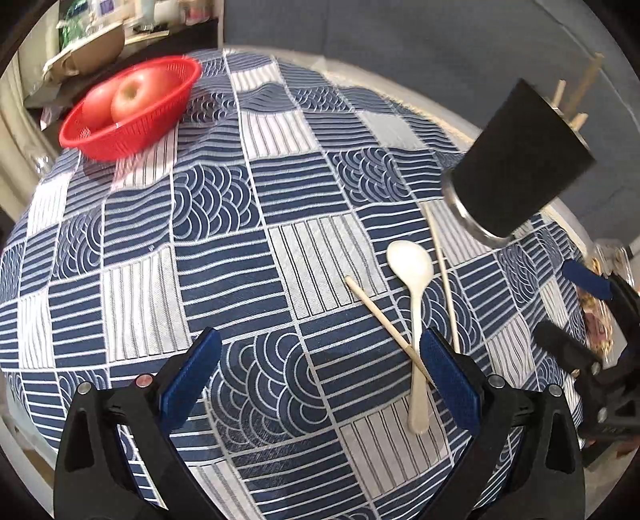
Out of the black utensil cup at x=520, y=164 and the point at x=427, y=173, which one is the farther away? the point at x=427, y=173
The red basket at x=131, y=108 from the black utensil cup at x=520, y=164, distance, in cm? 34.8 cm
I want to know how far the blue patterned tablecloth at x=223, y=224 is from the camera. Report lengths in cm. 17.6 cm
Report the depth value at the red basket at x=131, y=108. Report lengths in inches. 5.6 in
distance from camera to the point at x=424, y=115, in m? 0.317 m
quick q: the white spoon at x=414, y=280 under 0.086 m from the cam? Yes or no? no
